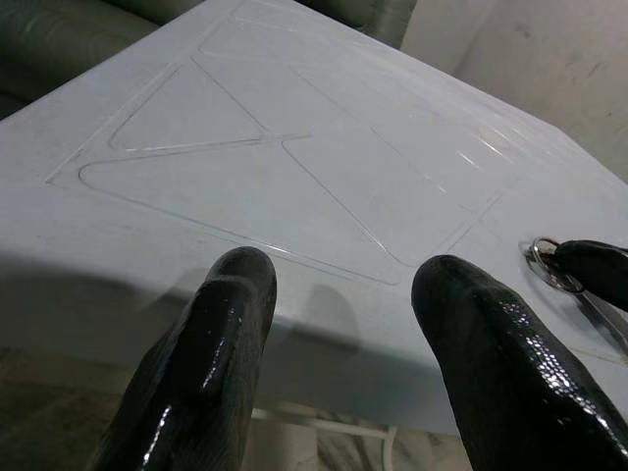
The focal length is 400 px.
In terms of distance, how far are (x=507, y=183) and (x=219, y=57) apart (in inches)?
10.78

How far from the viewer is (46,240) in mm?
111

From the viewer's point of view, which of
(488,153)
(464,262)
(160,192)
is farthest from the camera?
(488,153)

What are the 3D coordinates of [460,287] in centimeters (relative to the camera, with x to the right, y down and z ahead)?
(3.0, 1.1, 8.4)

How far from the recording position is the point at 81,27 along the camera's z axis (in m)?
0.95

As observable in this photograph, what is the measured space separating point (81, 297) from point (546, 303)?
21.3 centimetres

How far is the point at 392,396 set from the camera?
14.9 cm

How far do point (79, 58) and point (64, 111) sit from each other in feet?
3.12

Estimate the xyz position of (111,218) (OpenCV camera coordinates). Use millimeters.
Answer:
(-68, -6, 129)

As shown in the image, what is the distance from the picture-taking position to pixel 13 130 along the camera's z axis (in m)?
0.14

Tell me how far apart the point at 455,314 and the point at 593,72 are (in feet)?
4.46

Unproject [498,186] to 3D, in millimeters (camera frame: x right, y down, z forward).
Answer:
(157, -45, 349)

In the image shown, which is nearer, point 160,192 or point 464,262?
point 464,262

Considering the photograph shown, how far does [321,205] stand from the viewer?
19.4 cm

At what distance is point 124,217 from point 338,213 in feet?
0.32

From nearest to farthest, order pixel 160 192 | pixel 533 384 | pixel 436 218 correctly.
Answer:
pixel 533 384, pixel 160 192, pixel 436 218

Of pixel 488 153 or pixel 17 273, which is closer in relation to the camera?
pixel 17 273

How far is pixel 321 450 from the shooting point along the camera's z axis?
0.88 m

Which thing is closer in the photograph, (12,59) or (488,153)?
(488,153)

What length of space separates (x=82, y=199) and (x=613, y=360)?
241 mm

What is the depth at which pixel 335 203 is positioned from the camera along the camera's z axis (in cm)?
20.2

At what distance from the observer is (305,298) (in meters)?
0.14

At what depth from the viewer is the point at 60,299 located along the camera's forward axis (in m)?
0.12
